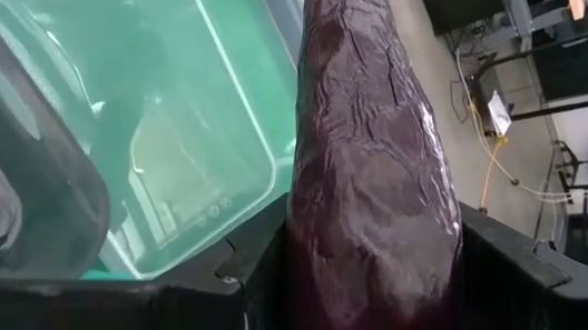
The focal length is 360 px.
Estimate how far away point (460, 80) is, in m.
3.030
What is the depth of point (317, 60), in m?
0.093
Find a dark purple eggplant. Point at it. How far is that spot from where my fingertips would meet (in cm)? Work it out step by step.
Where the fingertips would meet: pixel (356, 207), depth ≈ 11.0 cm
Dark purple eggplant: pixel (370, 163), depth ≈ 7.7 cm
Ahead = object depth − fingertip depth = 7.7 − 11.0 = -3.3 cm
Right of the fingertips ≈ 0.0 cm
Down from the fingertips ≈ -1.5 cm
Total distance = √(ahead² + right² + down²) = √((-3.3)² + 0.0² + (-1.5)²) = 3.6 cm
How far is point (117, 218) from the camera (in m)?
0.194
